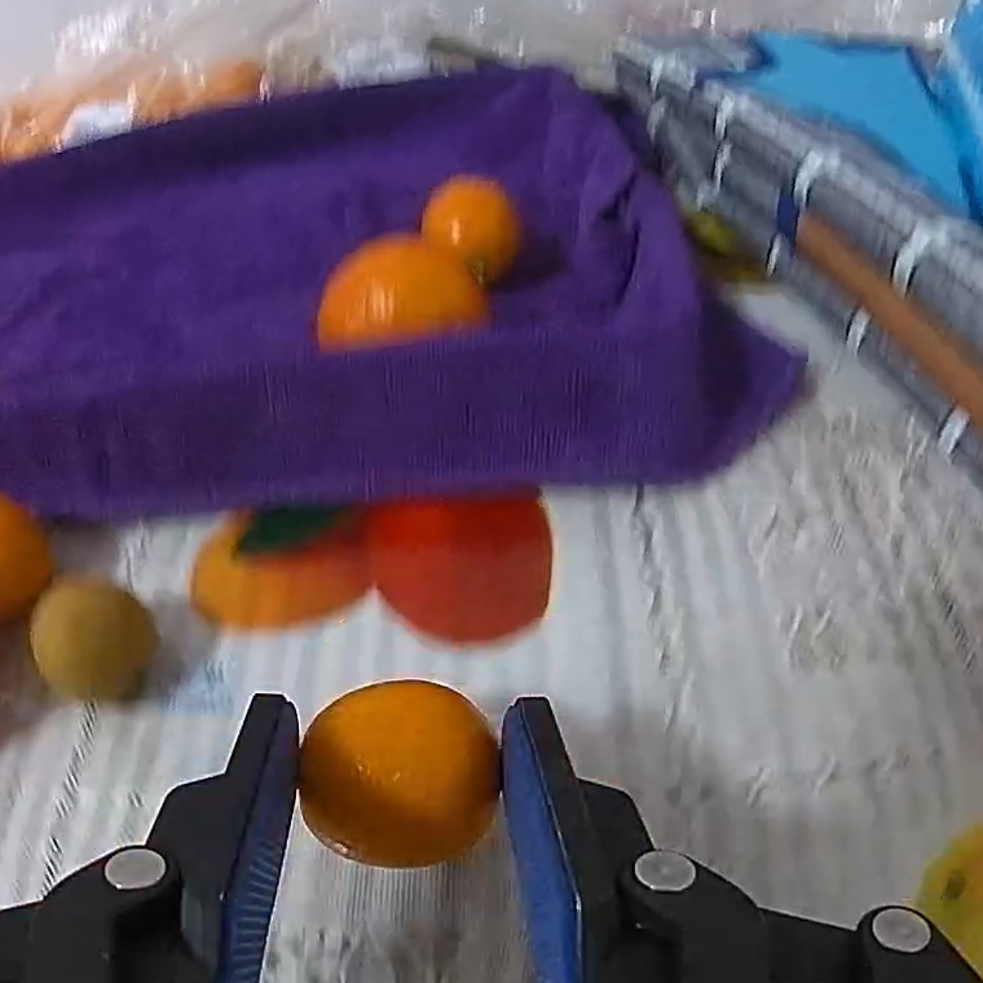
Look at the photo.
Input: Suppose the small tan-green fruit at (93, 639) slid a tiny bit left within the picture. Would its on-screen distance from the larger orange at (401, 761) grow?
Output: yes
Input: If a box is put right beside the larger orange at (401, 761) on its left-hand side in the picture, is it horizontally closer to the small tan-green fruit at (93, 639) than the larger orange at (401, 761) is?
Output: yes
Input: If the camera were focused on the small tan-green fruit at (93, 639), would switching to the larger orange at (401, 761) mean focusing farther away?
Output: no
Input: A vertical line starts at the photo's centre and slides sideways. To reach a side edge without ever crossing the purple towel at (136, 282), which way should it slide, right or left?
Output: right
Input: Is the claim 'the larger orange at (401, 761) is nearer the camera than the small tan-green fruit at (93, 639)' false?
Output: no
